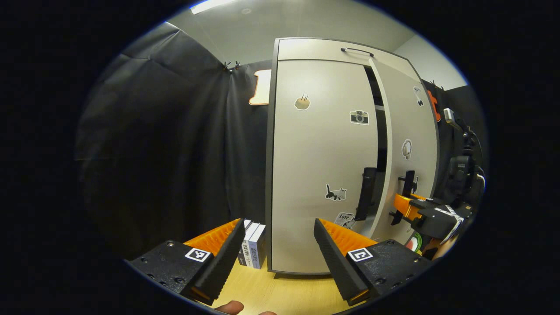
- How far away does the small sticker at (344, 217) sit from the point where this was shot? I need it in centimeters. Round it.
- Around 30 cm.
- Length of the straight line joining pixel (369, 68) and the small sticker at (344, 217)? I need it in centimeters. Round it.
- Estimated: 49 cm.
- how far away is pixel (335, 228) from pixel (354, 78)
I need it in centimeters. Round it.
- It's about 39 cm.
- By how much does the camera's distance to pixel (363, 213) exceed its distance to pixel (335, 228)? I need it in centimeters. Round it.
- Around 14 cm, I think.
